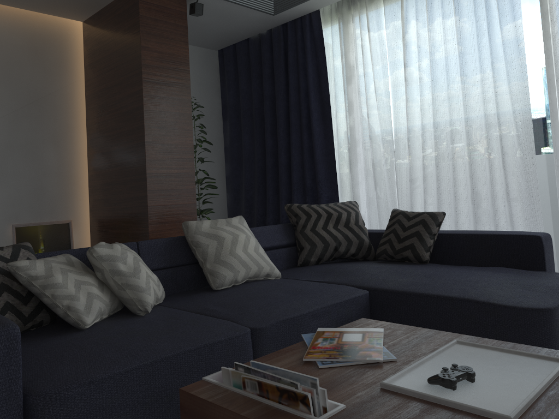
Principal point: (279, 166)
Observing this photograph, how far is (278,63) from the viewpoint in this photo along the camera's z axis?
16.4 feet

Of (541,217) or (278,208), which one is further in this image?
(278,208)

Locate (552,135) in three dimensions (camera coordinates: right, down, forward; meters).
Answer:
(1.89, -0.22, 3.35)

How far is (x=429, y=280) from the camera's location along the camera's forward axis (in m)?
2.50

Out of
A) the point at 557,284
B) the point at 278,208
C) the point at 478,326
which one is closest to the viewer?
the point at 478,326

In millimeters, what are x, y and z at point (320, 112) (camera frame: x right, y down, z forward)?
(398, -520, 4653)

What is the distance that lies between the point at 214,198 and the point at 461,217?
277 cm

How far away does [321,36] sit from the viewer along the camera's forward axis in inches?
182

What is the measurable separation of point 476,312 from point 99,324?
1627 millimetres

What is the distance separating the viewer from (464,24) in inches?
145

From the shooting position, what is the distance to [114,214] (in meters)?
4.10

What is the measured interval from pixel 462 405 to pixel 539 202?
273 centimetres

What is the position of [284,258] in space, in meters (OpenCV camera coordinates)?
(0.04, 0.63, 3.31)

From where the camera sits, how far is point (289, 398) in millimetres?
1070

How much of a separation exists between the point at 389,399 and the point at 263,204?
163 inches

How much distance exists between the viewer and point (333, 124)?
4.62m

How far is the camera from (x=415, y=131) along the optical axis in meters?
3.99

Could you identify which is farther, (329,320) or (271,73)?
(271,73)

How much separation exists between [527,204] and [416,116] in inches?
43.2

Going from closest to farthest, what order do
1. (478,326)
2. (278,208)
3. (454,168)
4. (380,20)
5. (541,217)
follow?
(478,326), (541,217), (454,168), (380,20), (278,208)

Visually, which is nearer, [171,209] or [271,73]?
[171,209]

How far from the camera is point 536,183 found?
3344mm

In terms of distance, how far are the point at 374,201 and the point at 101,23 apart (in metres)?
2.89
